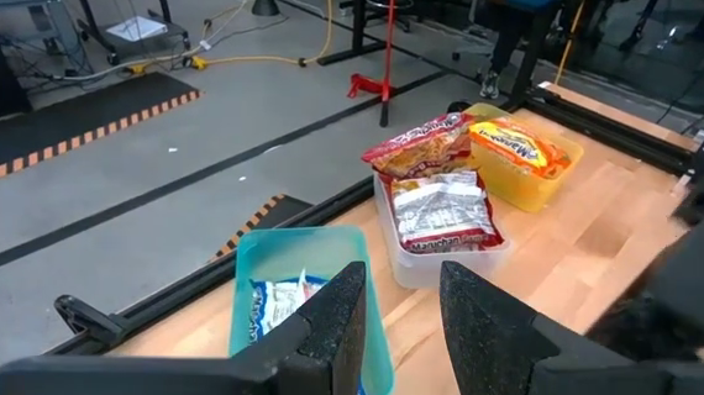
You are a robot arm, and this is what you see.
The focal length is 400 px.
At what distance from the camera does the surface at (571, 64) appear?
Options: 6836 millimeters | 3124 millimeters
3124 millimeters
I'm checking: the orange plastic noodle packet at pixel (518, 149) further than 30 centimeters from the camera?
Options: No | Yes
Yes
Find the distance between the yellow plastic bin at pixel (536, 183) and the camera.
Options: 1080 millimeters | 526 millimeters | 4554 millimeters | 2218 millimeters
526 millimeters
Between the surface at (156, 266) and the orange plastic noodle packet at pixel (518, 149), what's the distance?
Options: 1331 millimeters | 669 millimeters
1331 millimeters
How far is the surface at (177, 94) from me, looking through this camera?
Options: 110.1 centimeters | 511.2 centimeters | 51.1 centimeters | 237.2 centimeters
237.2 centimeters
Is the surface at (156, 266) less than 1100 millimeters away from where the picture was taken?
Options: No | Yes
No
